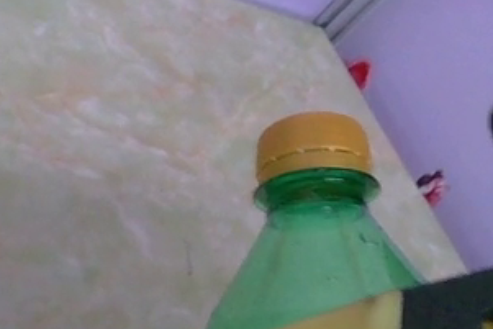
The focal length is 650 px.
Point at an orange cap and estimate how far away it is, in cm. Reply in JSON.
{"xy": [303, 141], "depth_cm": 16.1}
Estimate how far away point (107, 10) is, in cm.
51.4
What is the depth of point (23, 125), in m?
0.389
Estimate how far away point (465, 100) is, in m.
0.710
